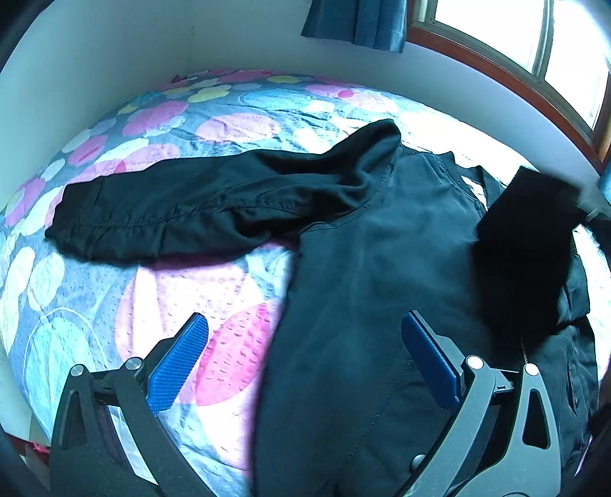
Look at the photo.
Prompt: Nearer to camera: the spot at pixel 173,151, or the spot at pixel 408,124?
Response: spot at pixel 173,151

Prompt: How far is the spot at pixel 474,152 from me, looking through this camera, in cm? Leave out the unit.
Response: 39.0

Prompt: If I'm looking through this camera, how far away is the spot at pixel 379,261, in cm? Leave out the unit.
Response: 19.3

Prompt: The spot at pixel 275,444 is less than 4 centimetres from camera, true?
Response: no

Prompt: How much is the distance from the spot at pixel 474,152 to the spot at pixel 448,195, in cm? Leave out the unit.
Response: 24.8

